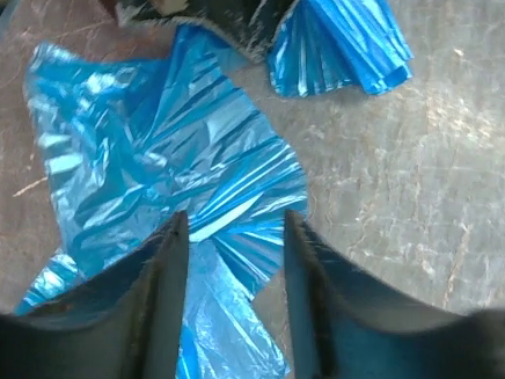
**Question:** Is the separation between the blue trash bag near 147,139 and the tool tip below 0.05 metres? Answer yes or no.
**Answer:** no

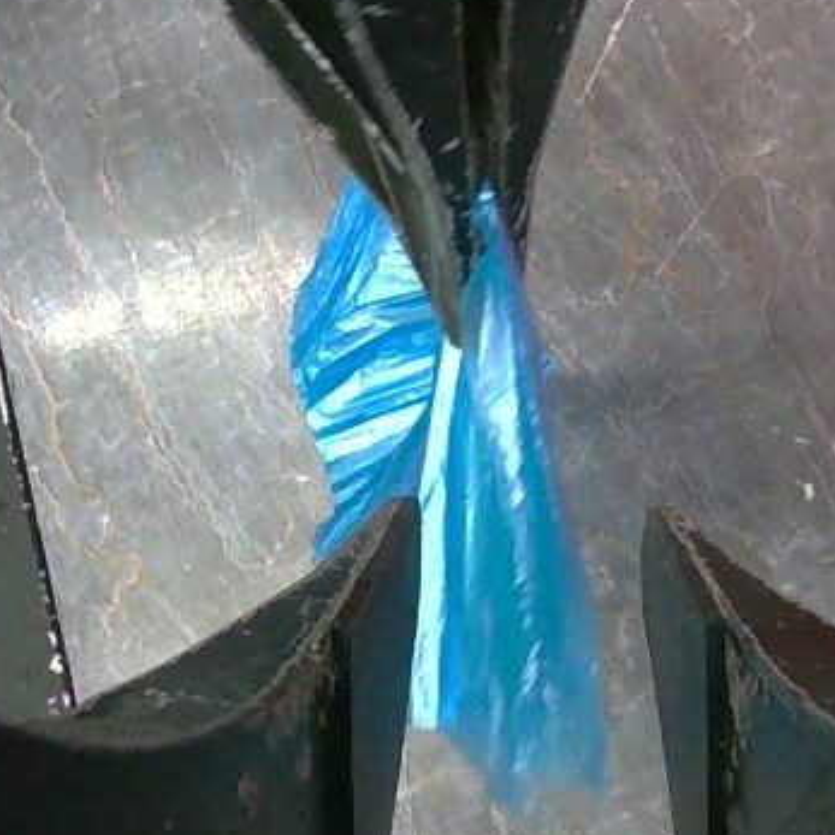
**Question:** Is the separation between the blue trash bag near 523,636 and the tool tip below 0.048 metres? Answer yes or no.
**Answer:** yes

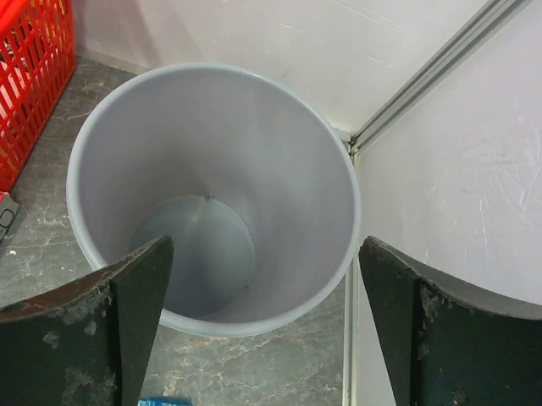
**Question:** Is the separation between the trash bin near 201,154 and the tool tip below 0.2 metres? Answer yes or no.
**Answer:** no

